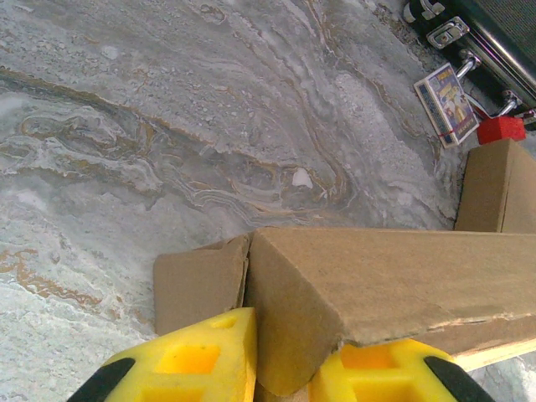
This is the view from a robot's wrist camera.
Question: Would at least one of these be false in the camera view: 'the small printed card at pixel (x=440, y=91) is left of the gripper', 'the gripper is right of the small printed card at pixel (x=440, y=91)'?
Answer: yes

Question: Should an alarm that triggers when the small printed card at pixel (x=440, y=91) is right of the gripper in the camera view stay silent?
Answer: no

